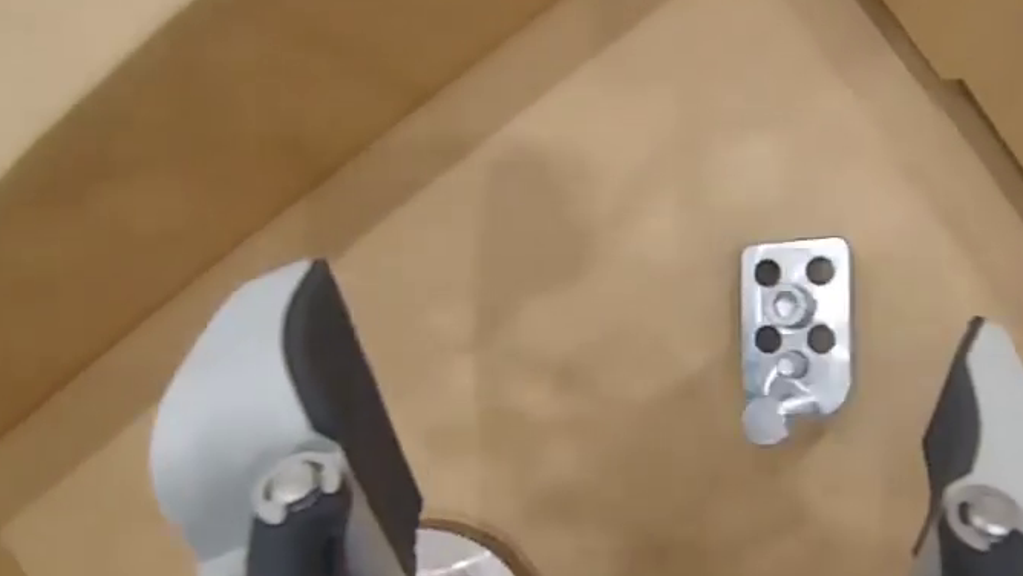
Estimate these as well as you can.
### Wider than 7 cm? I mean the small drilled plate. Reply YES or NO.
NO

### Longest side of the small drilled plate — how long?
Approximately 4.7 cm

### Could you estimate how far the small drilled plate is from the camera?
Approximately 18.7 cm

